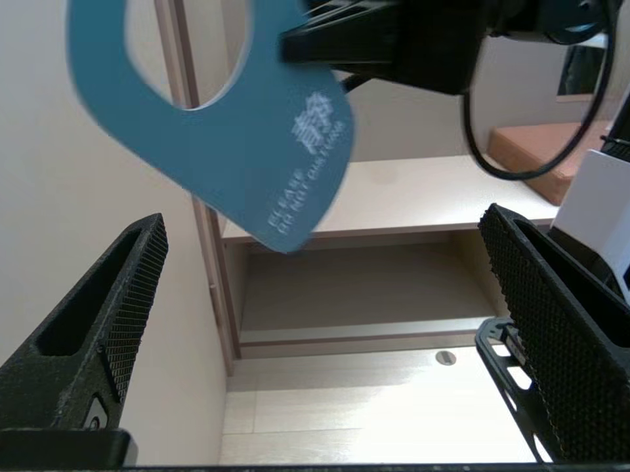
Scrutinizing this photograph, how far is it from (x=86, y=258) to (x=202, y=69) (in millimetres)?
585

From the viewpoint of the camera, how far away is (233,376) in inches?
44.21

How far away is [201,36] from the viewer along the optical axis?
89.0cm

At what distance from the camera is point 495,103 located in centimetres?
144.8

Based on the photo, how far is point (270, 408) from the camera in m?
1.044

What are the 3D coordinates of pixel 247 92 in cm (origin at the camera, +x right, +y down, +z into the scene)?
(-3.2, -6.8, 20.0)

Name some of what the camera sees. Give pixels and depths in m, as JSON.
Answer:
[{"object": "sign", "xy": [235, 144], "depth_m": 0.204}]

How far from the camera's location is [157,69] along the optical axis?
2.257ft

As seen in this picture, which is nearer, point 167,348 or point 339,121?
point 339,121

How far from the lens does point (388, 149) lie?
146.7 centimetres

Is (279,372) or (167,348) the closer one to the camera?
(167,348)

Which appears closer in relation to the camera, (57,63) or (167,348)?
(57,63)

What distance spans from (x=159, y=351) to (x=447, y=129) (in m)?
1.206

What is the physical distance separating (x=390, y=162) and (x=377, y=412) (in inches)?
31.22

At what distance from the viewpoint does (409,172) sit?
137.3 centimetres

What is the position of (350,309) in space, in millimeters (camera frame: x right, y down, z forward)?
(109, 229, 1332)

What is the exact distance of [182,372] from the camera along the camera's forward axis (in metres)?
0.715

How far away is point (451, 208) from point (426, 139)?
0.398 meters
